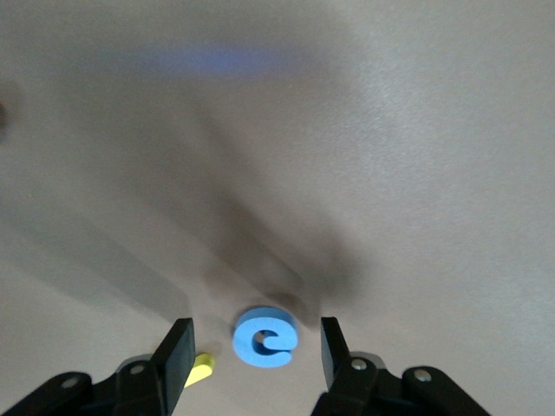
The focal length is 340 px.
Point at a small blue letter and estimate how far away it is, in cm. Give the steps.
Location: (270, 353)
Edge pixels: (233, 337), (297, 337)
Size in the image = 297 - 233 = 64 px
Actual size ~ 2.9 cm
Depth = focal length * actual size / size in the image = 340 * 2.9 / 64 = 15.4 cm
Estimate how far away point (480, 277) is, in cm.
15.3
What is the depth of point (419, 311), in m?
0.160
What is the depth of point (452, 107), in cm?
12.7
